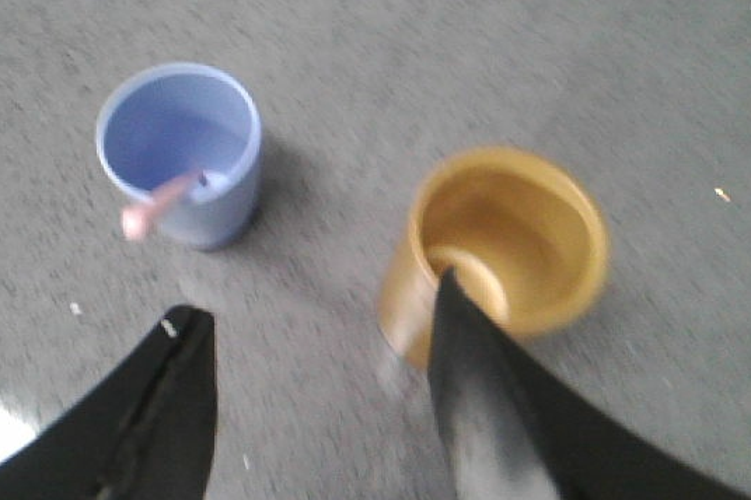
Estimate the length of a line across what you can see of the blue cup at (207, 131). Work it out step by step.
True size ≈ 7.5 cm
Edge pixels: (137, 200), (247, 94)
Size in the image = sqrt((247 - 137)^2 + (200 - 94)^2) = 153 px
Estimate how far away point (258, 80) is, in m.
0.47
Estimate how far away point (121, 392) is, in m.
0.09
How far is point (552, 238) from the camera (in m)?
0.33
